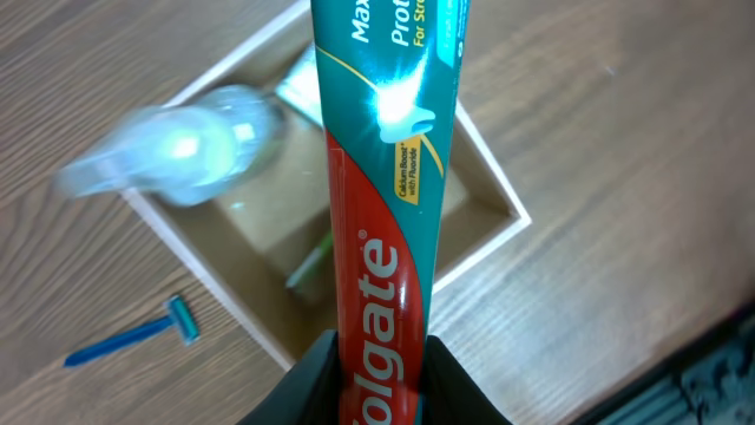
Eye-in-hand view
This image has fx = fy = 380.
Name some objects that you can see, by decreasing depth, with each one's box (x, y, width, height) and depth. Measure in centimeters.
- blue razor: [64, 295, 135, 73], 33.3 cm
- cardboard box: [123, 0, 408, 370], 31.8 cm
- clear plastic bottle: [59, 85, 219, 122], 16.5 cm

